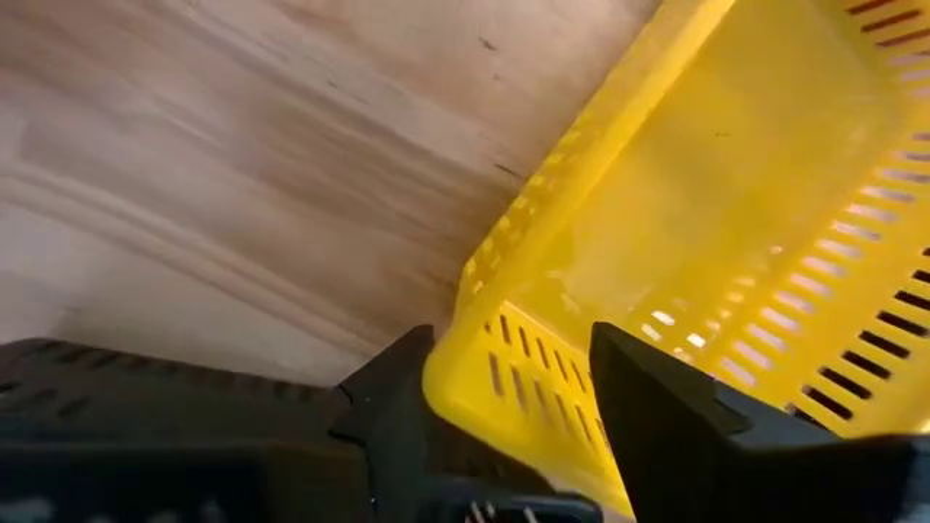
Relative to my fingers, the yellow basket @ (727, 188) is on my right.
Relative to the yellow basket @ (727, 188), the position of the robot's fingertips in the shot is lower.
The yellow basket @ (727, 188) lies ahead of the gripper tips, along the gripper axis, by 5 centimeters.
